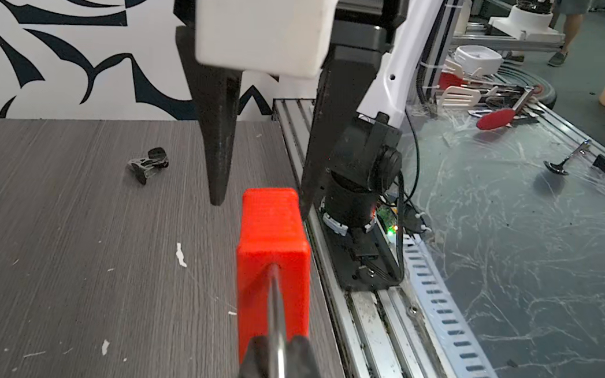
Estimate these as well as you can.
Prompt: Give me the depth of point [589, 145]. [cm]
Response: Roughly 73.6 cm.

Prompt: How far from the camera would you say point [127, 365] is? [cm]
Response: I'd estimate 34.1 cm.

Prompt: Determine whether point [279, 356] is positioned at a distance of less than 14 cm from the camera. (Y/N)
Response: Y.

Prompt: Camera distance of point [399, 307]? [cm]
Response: 42.6 cm from the camera.

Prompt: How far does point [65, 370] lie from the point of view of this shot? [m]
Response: Somewhere near 0.331 m.

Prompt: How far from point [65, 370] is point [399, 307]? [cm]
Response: That's roughly 31.5 cm.

